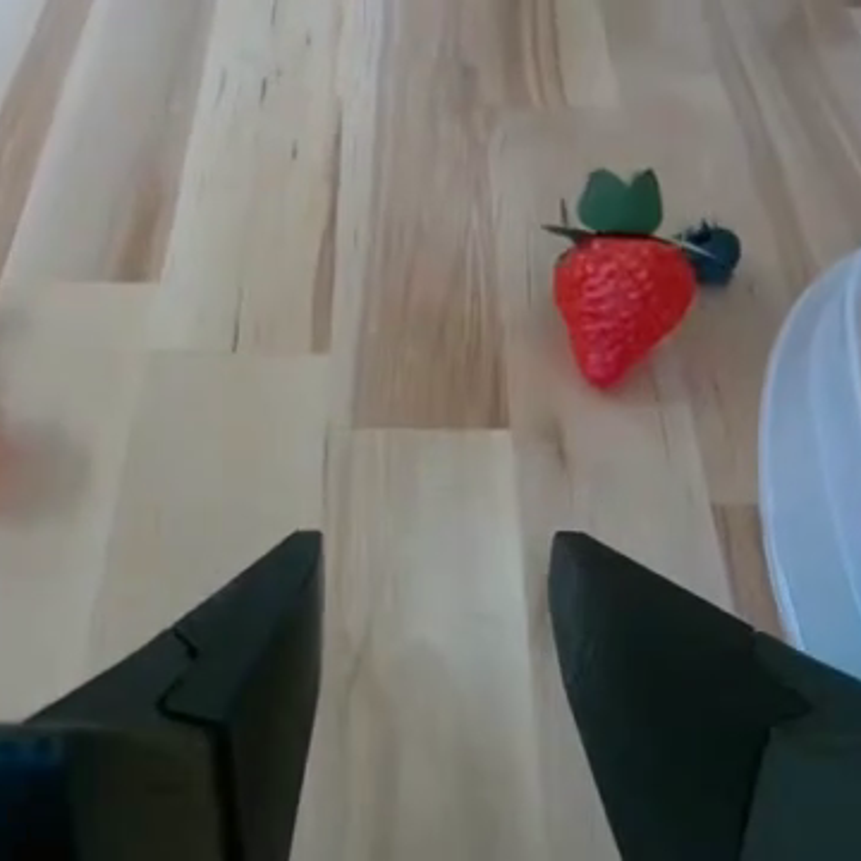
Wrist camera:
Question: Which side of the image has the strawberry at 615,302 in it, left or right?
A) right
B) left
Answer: A)

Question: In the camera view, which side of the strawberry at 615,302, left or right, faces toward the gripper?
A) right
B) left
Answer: B)

